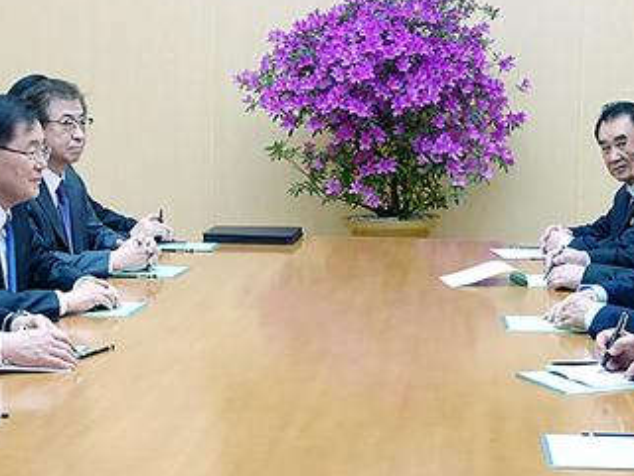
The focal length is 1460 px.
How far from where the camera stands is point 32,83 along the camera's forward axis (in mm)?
5356

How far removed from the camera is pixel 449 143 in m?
7.06

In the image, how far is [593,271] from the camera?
4.54 metres

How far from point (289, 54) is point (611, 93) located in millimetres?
1765

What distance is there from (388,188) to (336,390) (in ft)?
14.5

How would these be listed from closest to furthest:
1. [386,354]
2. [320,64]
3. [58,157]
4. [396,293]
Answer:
[386,354], [396,293], [58,157], [320,64]

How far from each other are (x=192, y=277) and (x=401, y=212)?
2.83 metres

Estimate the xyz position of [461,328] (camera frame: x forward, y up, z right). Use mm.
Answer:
(3714, -230, 364)

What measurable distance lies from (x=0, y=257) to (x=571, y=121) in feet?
14.4

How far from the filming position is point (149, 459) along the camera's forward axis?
2.30 metres

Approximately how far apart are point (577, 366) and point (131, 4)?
17.0ft

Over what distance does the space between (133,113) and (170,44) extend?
0.43 m

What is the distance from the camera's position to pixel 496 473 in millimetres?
2255

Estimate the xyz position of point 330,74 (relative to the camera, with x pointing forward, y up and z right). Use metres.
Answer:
(7.04, 0.79, 0.07)

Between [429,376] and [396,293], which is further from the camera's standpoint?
[396,293]

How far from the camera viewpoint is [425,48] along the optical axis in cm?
699

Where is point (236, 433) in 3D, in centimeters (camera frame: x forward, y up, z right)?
(249, -33, -14)

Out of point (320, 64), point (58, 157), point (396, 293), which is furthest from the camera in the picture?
point (320, 64)

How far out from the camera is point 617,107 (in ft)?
18.7

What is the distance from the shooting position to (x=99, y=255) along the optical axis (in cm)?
481

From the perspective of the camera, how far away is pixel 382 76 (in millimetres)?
7009

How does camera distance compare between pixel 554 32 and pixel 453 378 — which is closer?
pixel 453 378
